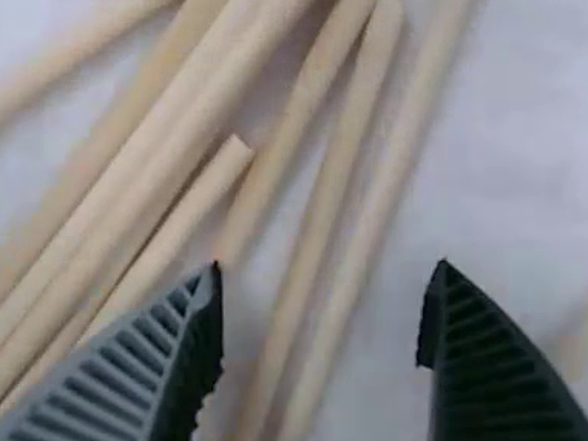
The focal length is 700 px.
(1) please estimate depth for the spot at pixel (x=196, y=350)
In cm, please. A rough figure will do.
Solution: 11 centimetres
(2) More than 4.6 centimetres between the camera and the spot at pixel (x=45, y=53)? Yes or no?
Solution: yes
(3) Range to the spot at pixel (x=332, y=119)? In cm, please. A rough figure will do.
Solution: 12 centimetres
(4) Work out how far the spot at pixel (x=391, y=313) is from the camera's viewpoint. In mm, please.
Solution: 133 millimetres
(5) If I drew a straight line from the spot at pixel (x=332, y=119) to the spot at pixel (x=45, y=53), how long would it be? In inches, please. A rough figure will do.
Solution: 2 inches
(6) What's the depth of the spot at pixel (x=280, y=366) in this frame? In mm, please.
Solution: 138 millimetres
